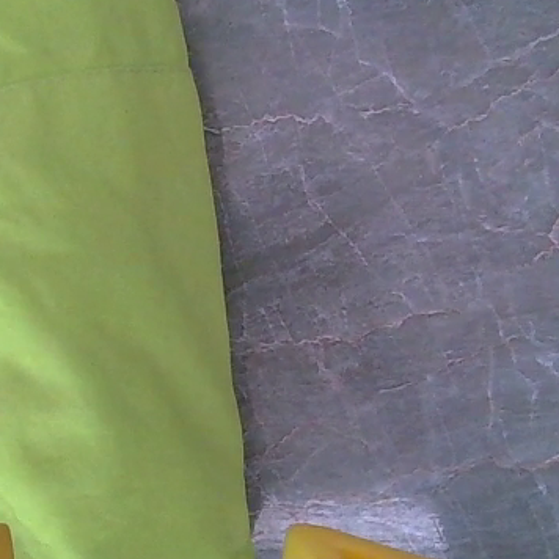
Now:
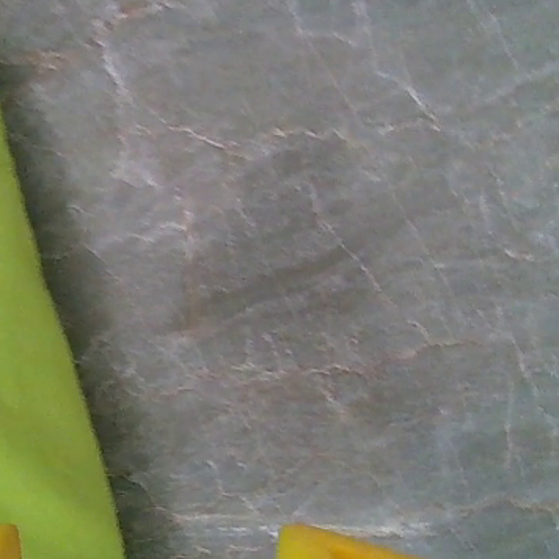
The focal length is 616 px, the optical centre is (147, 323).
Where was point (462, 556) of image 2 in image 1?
[450, 516]
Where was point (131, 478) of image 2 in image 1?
hidden
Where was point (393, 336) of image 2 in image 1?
[380, 307]
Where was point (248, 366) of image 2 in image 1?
[245, 338]
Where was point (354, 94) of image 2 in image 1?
[338, 82]
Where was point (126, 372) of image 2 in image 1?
hidden
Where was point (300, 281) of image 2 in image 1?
[292, 257]
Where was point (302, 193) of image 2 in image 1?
[292, 174]
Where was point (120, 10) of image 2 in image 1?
hidden
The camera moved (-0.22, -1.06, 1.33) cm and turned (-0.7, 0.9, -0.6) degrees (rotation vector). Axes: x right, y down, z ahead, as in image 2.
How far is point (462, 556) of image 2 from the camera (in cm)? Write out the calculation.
Match in image 1: (450, 516)
Lens distortion: small
Without the rotation = (450, 516) rotated by (0.7, -0.9, 0.6) degrees = (435, 509)
Shift in y = 509 - 556 = -47 px
Pixels from centre = 509 - 323 = 186 px
Depth = (focal length · move down - pixels from centre · move ahead) / shift = (616 · (-1.06) - 186 · 1.33) / (-47) = (-652.96 - 247.38) / (-47) = -900.34 / (-47) = 19.2 cm
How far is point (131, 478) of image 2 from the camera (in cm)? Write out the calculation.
Match in image 1: hidden, so can't triangulate
Depth ≈ 20.7 cm
